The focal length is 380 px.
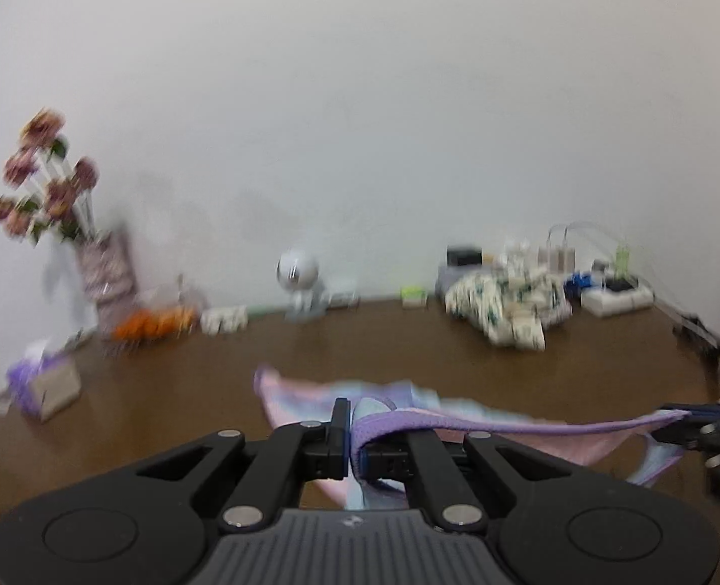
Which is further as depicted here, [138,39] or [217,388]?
[138,39]

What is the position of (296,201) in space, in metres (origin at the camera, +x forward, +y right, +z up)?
(0.787, -0.136, 0.196)

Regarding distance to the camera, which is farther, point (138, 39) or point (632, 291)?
point (138, 39)

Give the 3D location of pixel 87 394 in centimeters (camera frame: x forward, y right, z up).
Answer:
(49.6, -46.2, -16.7)

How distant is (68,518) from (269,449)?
51 millimetres

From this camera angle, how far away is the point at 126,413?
439mm

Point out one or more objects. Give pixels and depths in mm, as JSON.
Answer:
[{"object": "crumpled floral cloth", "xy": [506, 307], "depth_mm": 535}, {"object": "purple tissue box", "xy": [46, 385], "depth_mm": 435}, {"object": "brown tabletop", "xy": [405, 357], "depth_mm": 534}]

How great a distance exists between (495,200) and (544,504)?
77.5 centimetres

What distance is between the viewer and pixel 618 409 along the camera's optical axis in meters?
0.328

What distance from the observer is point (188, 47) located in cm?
68.3

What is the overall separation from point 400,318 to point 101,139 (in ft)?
2.888

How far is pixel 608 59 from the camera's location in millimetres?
610

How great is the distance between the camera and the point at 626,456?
10.14 inches

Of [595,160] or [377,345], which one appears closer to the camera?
[377,345]

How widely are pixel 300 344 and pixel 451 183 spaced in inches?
17.70

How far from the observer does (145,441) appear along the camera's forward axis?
377 millimetres

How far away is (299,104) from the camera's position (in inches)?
28.40

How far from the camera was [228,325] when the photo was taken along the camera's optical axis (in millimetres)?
737
